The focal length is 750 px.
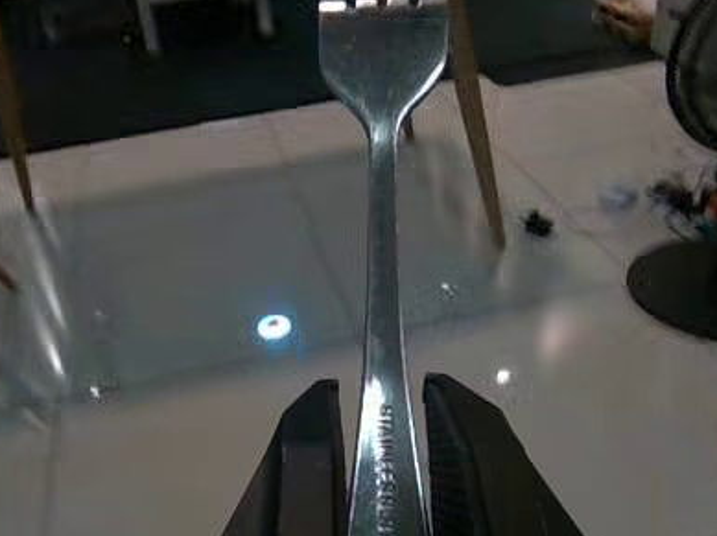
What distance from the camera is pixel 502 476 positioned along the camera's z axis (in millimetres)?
85

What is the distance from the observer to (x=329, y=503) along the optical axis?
79 mm

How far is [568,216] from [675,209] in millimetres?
206

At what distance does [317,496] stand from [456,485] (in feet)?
0.054

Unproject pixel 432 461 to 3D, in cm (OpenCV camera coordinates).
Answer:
(0.9, 2.5, 9.6)

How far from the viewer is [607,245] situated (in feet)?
4.957

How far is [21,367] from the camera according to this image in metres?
1.315

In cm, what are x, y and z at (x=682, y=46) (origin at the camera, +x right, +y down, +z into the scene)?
(47.2, -32.2, 117.0)

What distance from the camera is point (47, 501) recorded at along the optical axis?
3.466 feet

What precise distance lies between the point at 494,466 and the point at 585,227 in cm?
155.5

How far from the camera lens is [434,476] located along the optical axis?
93mm

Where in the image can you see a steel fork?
(378, 240)

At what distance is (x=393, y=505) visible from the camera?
8.9 centimetres

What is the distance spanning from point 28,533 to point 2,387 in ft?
1.150

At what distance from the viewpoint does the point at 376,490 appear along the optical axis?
9.2 cm
